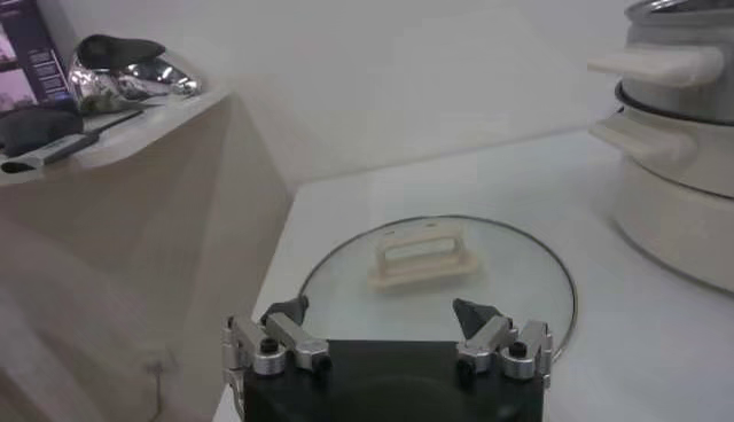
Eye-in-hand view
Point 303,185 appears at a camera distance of 73 cm.
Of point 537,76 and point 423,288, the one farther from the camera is point 537,76.
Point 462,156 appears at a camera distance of 67 cm.
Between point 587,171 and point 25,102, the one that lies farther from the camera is point 25,102.
